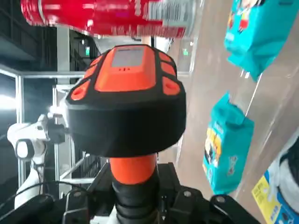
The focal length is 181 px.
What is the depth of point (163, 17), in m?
0.194
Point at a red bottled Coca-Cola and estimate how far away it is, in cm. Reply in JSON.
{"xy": [112, 15], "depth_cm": 19.1}
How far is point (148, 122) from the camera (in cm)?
7.3
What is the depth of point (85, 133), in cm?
7.4
